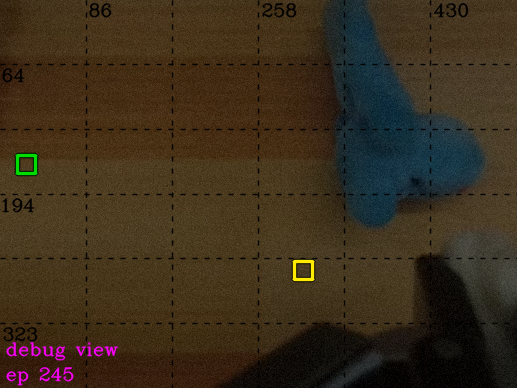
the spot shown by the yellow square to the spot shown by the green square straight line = 95 mm
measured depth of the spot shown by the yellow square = 275 mm
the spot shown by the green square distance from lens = 284 mm
